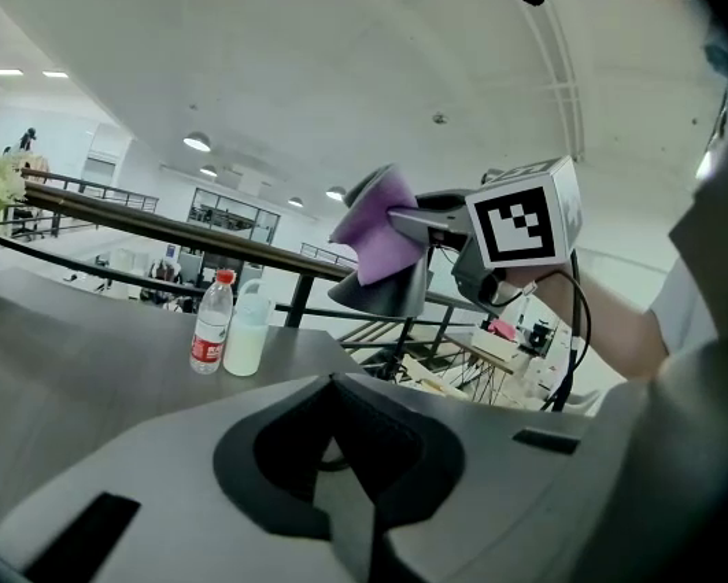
In camera coordinates, point (266,248) has a depth of 69.5 cm.
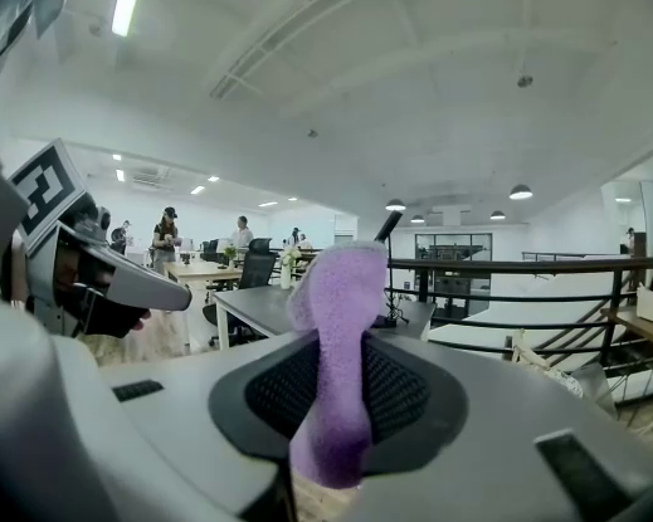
In camera coordinates, point (471,194) has a depth of 456.0 cm.
